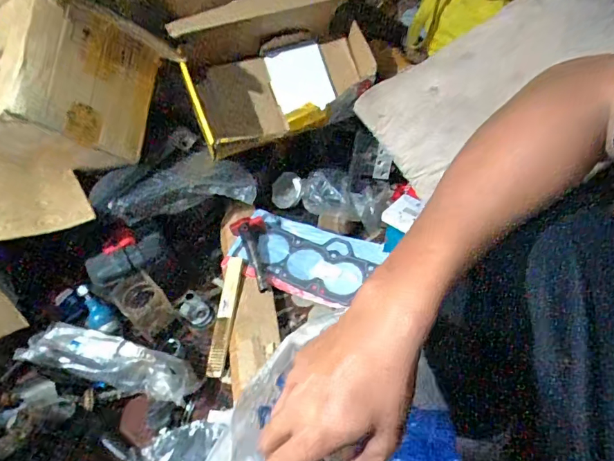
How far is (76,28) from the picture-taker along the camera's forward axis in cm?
66.9

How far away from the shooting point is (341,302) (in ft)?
2.648

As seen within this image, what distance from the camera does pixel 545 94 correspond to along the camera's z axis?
0.325 m

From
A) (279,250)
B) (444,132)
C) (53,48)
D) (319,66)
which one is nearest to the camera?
(53,48)

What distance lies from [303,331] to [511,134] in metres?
0.230

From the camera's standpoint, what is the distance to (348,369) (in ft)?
0.876

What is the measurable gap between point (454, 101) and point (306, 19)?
1.018 ft

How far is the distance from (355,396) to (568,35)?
0.831 metres

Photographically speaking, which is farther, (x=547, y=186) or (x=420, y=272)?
(x=547, y=186)

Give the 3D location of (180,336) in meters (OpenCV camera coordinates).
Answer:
(-0.225, 0.191, 0.783)

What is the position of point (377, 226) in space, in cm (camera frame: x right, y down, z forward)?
(14.6, -0.7, 90.2)

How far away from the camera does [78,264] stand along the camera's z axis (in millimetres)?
735

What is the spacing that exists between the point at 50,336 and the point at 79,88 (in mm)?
404

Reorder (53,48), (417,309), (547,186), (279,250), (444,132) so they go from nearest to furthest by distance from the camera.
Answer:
(417,309) → (547,186) → (53,48) → (444,132) → (279,250)

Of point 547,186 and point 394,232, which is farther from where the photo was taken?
point 394,232

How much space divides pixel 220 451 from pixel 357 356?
0.132 m

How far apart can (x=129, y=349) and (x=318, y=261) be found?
0.375 m

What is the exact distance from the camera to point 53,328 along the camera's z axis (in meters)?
0.736

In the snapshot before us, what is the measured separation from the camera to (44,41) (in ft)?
2.116

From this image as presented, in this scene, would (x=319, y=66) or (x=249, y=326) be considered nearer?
(x=249, y=326)

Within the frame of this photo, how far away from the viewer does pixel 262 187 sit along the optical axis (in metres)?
0.968

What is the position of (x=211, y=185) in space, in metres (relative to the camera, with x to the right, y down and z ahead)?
(-0.177, -0.083, 0.824)

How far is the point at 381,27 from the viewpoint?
3.508 feet
